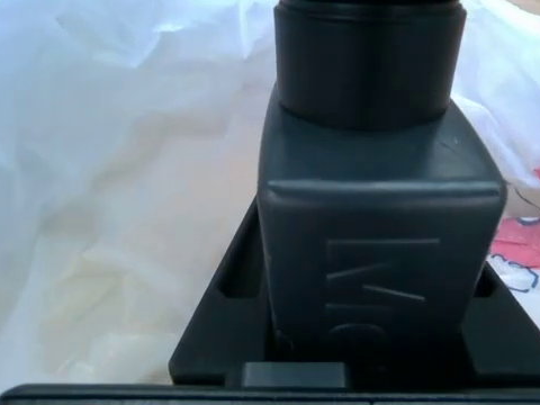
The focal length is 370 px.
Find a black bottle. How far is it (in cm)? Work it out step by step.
Pixel: (383, 192)
Opposite edges: (259, 180), (502, 180)
Size in the image = 502 − 259 = 243 px
Real size ≈ 3.6 cm
Distance = focal length × real size / size in the image = 370 × 3.6 / 243 = 5.5 cm
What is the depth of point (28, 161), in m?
0.086
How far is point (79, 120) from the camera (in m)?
0.097
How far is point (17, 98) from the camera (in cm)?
8.0
